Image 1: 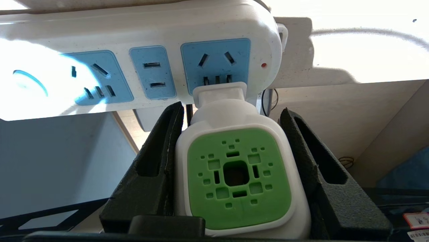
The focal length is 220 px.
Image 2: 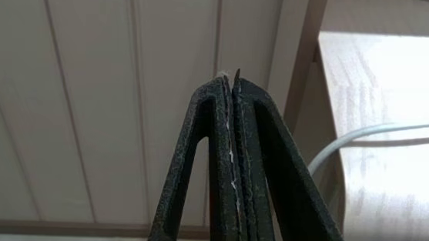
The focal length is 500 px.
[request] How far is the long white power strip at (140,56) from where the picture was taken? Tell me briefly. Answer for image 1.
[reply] Somewhere near 13.0 cm.
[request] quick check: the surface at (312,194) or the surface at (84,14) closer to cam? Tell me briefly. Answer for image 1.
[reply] The surface at (312,194).
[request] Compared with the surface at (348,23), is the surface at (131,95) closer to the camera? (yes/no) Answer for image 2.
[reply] no
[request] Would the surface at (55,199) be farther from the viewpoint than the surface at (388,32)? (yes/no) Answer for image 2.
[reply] yes
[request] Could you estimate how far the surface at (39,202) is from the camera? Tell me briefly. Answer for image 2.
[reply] Looks like 118.5 cm.
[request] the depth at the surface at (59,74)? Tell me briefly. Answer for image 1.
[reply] Estimated at 13.2 cm.
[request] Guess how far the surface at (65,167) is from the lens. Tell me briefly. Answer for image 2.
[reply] The surface at (65,167) sits about 108.3 cm away.
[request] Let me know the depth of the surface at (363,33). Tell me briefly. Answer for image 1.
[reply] Close to 15.2 cm.
